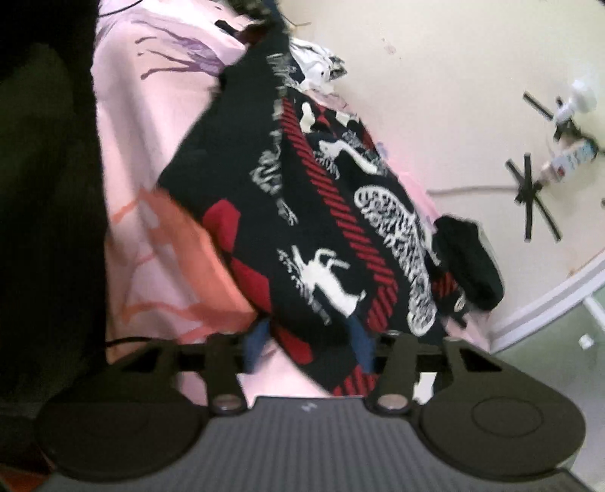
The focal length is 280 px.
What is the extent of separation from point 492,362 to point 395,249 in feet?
0.616

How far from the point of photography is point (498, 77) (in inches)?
18.83

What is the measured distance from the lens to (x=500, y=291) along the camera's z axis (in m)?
0.422

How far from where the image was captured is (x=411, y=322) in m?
0.228

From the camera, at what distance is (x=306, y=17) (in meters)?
0.672

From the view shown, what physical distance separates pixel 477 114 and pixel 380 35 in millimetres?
343

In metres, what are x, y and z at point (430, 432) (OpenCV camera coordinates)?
(0.024, 0.035, 0.043)

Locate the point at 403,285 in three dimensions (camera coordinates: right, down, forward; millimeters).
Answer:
(83, 29, 236)

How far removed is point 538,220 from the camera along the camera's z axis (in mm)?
506

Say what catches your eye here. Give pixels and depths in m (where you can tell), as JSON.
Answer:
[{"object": "wall", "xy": [491, 136], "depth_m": 0.541}, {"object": "black folded cloth", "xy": [469, 261], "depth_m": 0.416}, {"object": "pink bed sheet", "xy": [159, 95]}]

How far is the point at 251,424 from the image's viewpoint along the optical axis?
0.048 meters

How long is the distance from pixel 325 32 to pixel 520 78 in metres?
0.569

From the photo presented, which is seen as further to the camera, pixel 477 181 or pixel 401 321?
pixel 477 181

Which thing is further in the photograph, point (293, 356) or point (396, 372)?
point (293, 356)

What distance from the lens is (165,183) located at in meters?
0.143

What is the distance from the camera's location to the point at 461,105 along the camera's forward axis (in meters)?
0.555

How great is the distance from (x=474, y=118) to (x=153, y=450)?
0.766 meters
